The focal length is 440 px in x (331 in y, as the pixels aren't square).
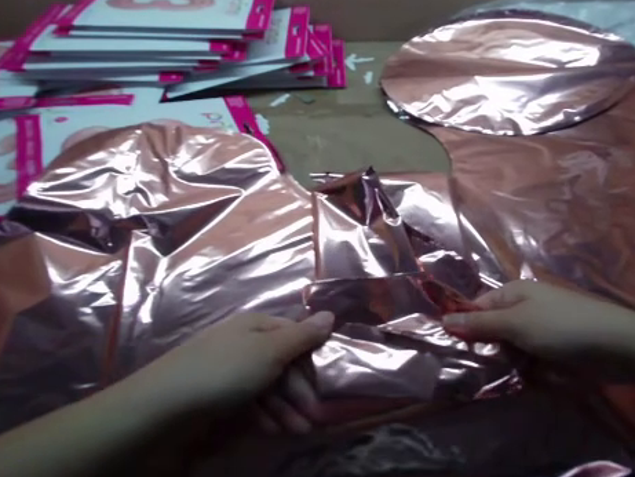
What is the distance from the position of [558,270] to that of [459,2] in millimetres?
468

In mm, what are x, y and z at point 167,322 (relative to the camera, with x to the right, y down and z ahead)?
(-96, 71, 329)

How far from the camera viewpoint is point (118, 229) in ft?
1.190

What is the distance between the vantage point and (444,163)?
40.1 cm

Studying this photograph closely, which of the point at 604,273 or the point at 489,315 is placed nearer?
the point at 489,315

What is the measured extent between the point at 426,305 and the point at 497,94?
1.030ft

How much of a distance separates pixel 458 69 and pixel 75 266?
0.455m

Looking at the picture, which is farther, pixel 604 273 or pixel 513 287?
pixel 604 273

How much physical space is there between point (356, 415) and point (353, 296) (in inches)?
3.45

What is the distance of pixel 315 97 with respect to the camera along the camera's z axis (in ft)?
1.573

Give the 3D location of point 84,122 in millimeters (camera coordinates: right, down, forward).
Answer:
(-207, -140, 416)

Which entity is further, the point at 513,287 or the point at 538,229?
the point at 538,229

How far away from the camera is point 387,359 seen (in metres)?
0.283

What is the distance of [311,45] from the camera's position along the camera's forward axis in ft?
1.498

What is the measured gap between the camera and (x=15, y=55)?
44.2 centimetres

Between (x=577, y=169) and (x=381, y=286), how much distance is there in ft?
0.828

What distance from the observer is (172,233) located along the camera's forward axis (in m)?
0.368

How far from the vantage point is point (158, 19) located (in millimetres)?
428

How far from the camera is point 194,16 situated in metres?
0.430

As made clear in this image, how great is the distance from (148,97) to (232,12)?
0.147 m

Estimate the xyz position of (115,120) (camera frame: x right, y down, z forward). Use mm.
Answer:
(-182, -145, 419)
